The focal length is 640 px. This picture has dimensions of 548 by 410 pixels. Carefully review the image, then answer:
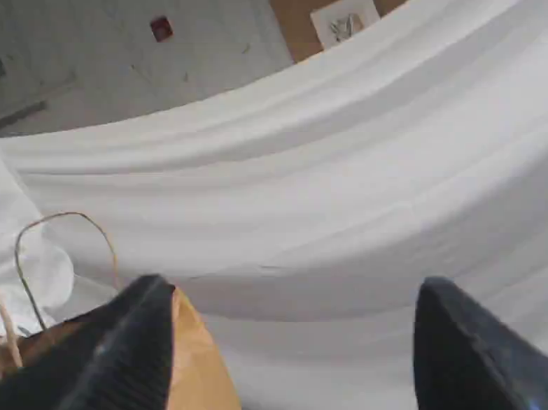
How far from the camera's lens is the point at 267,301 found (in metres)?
1.330

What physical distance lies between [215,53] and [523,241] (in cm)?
359.1

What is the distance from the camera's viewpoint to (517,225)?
1146 mm

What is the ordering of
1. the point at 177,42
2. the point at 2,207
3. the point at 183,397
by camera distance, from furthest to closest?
1. the point at 177,42
2. the point at 2,207
3. the point at 183,397

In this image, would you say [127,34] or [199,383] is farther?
[127,34]

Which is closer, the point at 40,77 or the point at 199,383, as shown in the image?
the point at 199,383

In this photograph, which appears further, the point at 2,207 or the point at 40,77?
the point at 40,77

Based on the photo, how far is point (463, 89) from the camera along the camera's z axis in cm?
116.0

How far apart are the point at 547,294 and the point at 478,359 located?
118.7 centimetres

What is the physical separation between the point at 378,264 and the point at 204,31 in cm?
356.2

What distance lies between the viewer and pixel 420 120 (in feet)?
3.927

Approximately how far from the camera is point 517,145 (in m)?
1.115

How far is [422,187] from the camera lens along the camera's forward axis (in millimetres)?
1189

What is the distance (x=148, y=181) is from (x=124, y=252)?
0.171 metres

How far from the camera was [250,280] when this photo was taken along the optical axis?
4.335ft

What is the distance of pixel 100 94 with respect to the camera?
465.3 centimetres

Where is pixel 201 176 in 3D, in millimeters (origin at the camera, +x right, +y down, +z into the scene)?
(-153, -61, 1356)

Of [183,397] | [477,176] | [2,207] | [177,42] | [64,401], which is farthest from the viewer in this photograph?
[177,42]

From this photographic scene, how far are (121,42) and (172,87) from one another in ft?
1.632

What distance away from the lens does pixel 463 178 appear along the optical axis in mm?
1155

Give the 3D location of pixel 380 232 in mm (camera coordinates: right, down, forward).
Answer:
(203, 53, 1212)

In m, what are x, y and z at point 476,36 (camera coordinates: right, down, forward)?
(0.368, -0.305, 1.130)

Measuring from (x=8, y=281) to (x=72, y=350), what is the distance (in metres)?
0.766
